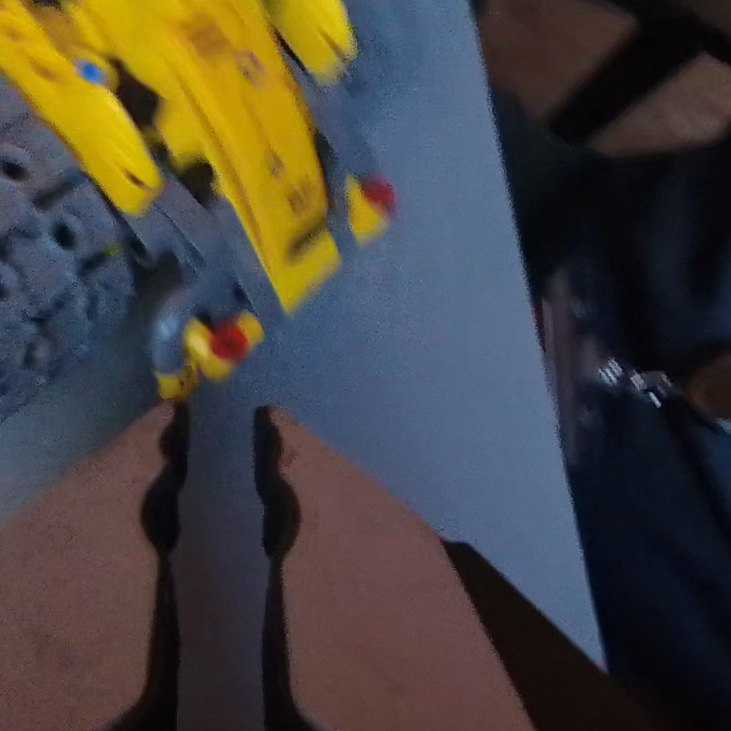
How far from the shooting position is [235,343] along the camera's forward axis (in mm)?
148

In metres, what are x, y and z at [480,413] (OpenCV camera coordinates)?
(0.035, 0.018, 0.237)

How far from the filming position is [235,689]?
154mm

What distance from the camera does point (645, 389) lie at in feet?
1.057

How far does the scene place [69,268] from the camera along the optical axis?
0.371 ft

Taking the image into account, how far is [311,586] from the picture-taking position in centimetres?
8.4

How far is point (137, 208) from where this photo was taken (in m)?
0.126

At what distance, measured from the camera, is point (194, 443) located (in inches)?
6.69

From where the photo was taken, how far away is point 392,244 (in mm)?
238

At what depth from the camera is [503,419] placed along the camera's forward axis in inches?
9.55
